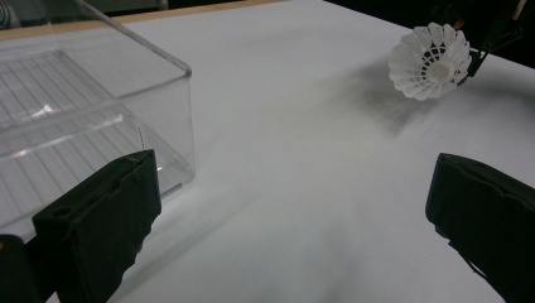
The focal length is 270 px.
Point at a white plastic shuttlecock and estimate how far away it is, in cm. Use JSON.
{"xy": [429, 61], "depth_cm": 24.8}
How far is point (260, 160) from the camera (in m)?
0.213
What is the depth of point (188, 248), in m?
0.153
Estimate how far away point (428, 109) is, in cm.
30.7
